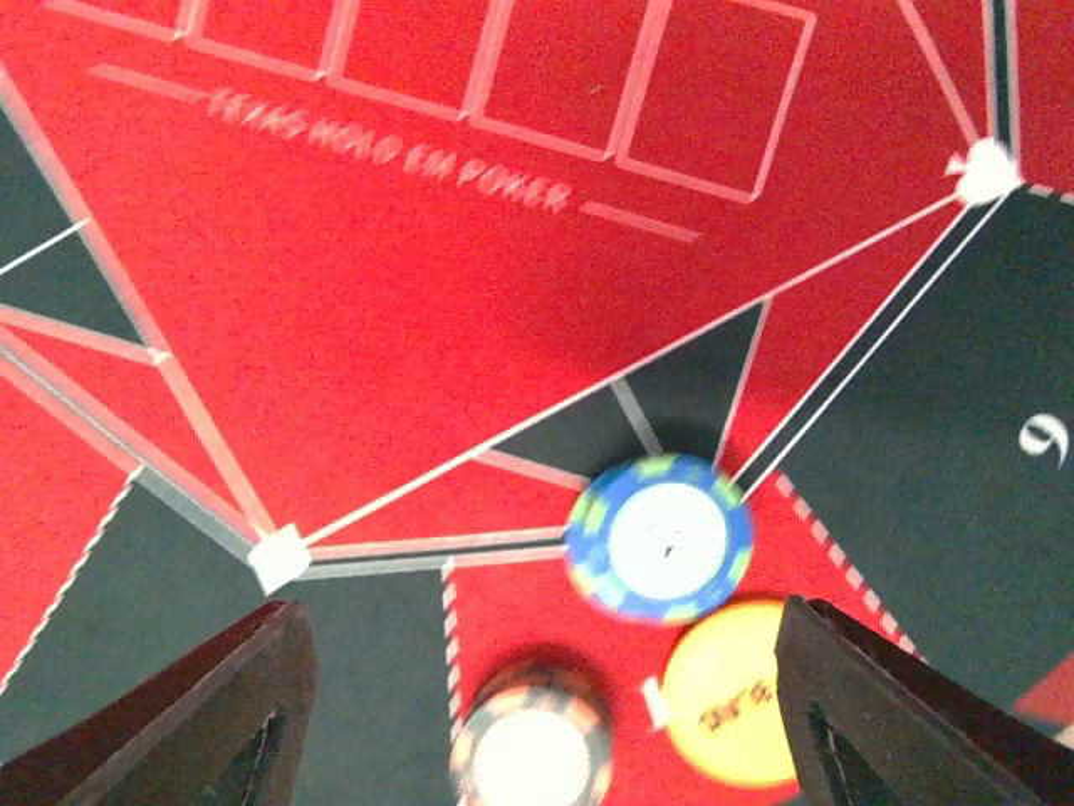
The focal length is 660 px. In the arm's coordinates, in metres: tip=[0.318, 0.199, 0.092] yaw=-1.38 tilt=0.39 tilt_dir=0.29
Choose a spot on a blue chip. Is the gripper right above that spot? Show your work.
Blue chip: pixel (658, 541)
Spot straight below the gripper: (555, 520)
Offset right in the picture ≈ 0.024 m
Offset up in the picture ≈ -0.002 m
Picture right, in the arm's axes = (cos(yaw), sin(yaw)) = (cos(-1.38), sin(-1.38)) = (0.190, -0.982)
Picture up, in the arm's axes = (-sin(yaw), cos(yaw)) = (0.982, 0.190)
Move = offset right × picture right + offset up × picture up = 0.024 × (0.190, -0.982) + (-0.002) × (0.982, 0.190) = (0.003, -0.024) m
Goal = tip + move = (0.318, 0.199) + (0.003, -0.024) = (0.321, 0.175) m
Length of the move = √(0.003² + (-0.024)²) = 0.024 m
Lined up (within 0.02 m)? 0.024 ≥ 0.02, so no
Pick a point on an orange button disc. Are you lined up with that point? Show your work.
Orange button disc: pixel (730, 694)
Spot straight below the gripper: (555, 520)
Offset right in the picture ≈ 0.045 m
Offset up in the picture ≈ -0.044 m
Picture right, in the arm's axes = (cos(yaw), sin(yaw)) = (cos(-1.38), sin(-1.38)) = (0.190, -0.982)
Picture up, in the arm's axes = (-sin(yaw), cos(yaw)) = (0.982, 0.190)
Move = offset right × picture right + offset up × picture up = 0.045 × (0.190, -0.982) + (-0.044) × (0.982, 0.190) = (-0.035, -0.053) m
Goal = tip + move = (0.318, 0.199) + (-0.035, -0.053) = (0.283, 0.146) m
Length of the move = √((-0.035)² + (-0.053)²) = 0.064 m
Lined up (within 0.02 m)? 0.064 ≥ 0.02, so no
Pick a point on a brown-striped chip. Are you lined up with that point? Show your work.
Brown-striped chip: pixel (532, 737)
Spot straight below the gripper: (555, 520)
Offset right in the picture ≈ -0.006 m
Offset up in the picture ≈ -0.052 m
Picture right, in the arm's axes = (cos(yaw), sin(yaw)) = (cos(-1.38), sin(-1.38)) = (0.190, -0.982)
Picture up, in the arm's axes = (-sin(yaw), cos(yaw)) = (0.982, 0.190)
Move = offset right × picture right + offset up × picture up = -0.006 × (0.190, -0.982) + (-0.052) × (0.982, 0.190) = (-0.052, -0.004) m
Goal = tip + move = (0.318, 0.199) + (-0.052, -0.004) = (0.266, 0.195) m
Length of the move = √((-0.052)² + (-0.004)²) = 0.052 m
Lined up (within 0.02 m)? 0.052 ≥ 0.02, so no
